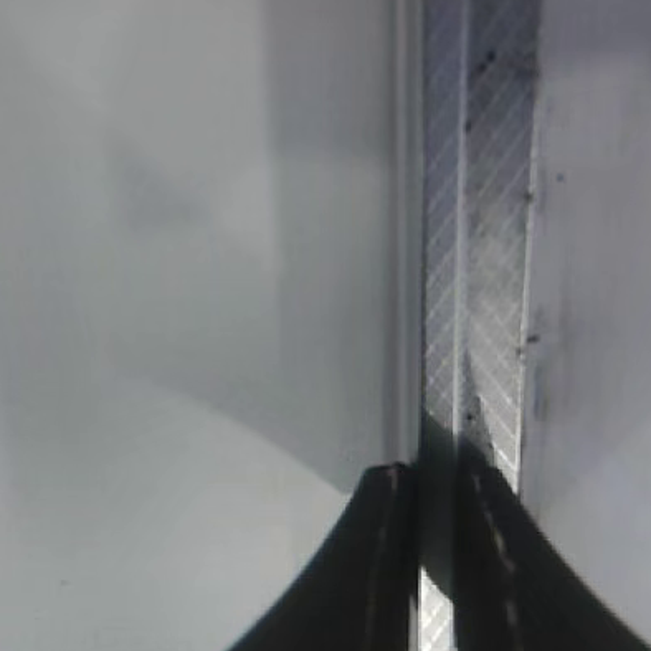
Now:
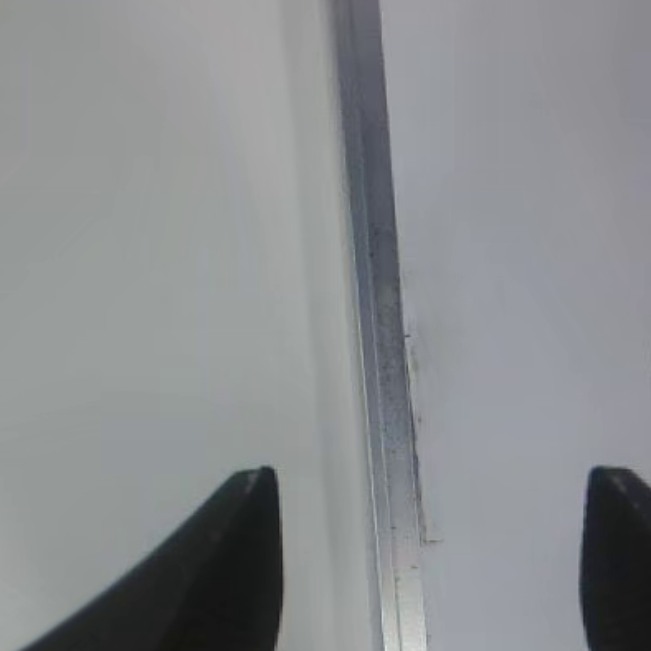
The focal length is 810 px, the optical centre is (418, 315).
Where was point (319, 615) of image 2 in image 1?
out of view
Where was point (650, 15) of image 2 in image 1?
out of view
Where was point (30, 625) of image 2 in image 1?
out of view
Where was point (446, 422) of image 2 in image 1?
[592, 492]
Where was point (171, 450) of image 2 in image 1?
out of view
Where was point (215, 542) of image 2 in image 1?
on the gripper
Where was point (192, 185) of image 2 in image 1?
out of view
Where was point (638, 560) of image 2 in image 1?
on the gripper
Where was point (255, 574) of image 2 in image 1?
on the gripper
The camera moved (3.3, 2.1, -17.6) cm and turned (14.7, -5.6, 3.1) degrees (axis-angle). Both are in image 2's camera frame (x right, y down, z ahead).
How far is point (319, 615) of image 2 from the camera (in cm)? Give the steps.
Same point in image 1: out of view, so can't triangulate
Estimated depth: about 29.8 cm
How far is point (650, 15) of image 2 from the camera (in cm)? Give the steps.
Same point in image 1: out of view, so can't triangulate
Estimated depth: about 29.0 cm
